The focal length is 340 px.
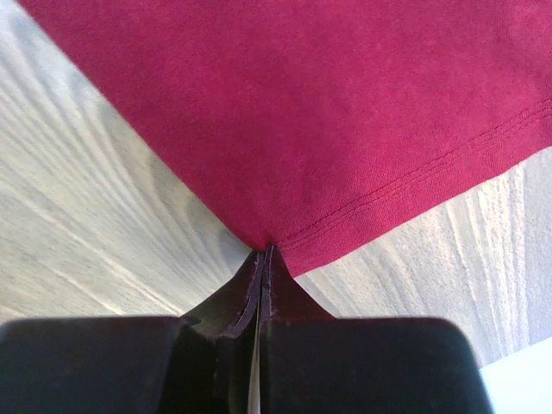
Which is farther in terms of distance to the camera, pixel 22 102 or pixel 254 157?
pixel 254 157

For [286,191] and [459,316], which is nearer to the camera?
[286,191]

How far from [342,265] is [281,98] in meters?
0.091

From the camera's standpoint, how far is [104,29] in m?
0.089

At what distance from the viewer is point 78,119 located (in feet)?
0.334

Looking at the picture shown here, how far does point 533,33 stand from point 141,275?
0.567 ft

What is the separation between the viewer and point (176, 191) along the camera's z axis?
0.124 meters

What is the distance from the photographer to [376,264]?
0.573ft

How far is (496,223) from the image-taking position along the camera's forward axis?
0.176m

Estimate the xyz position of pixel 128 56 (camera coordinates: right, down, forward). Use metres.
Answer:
(-0.042, -0.043, 0.094)

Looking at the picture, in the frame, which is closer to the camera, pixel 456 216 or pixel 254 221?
pixel 254 221

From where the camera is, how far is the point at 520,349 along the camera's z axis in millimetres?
293

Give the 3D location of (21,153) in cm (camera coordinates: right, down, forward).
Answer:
(-7.9, -1.7, 10.4)

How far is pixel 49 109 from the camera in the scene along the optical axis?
0.098m

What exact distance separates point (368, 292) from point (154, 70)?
0.152 m

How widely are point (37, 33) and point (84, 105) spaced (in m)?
0.020

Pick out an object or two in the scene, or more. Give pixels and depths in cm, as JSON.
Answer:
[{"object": "red cloth", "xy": [345, 112], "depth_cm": 12.1}]

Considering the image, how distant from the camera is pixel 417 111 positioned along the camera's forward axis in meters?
0.127
